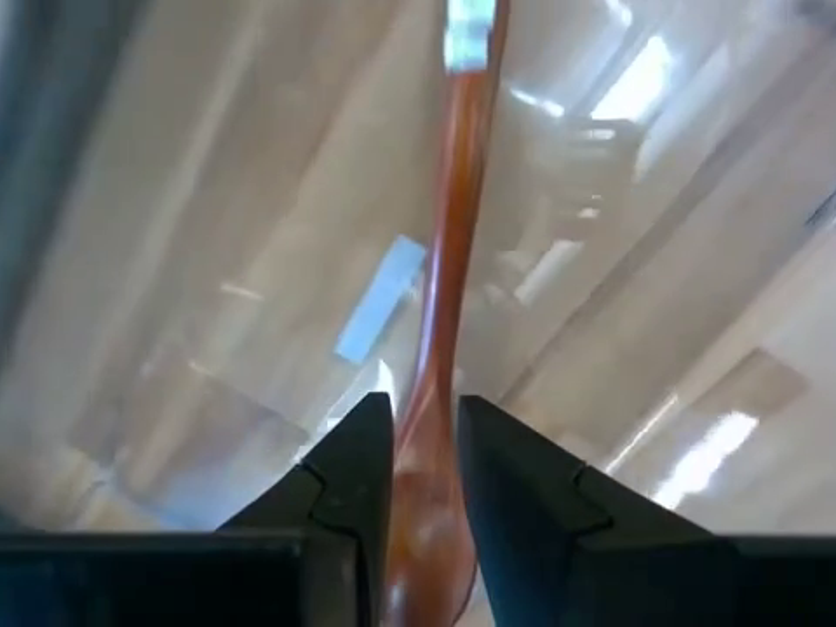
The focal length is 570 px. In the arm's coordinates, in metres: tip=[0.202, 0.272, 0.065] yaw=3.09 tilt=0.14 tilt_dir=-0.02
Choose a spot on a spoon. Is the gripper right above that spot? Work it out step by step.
Spoon: pixel (460, 262)
Spot straight below the gripper: (437, 306)
Gap right in the image ≈ 0.005 m
Gap up in the image ≈ 0.014 m
Image right, in the arm's axes = (cos(yaw), sin(yaw)) = (cos(3.09), sin(3.09)) = (-0.999, 0.052)
Image up, in the arm's axes = (-sin(yaw), cos(yaw)) = (-0.052, -0.999)
Move = gap right × image right + gap up × image up = 0.005 × (-0.999, 0.052) + 0.014 × (-0.052, -0.999) = (-0.006, -0.014) m
Goal = tip + move = (0.202, 0.272) + (-0.006, -0.014) = (0.196, 0.258) m
Distance to move = √((-0.006)² + (-0.014)²) = 0.015 m
Lined up (within 0.02 m)? 0.015 < 0.02, so yes
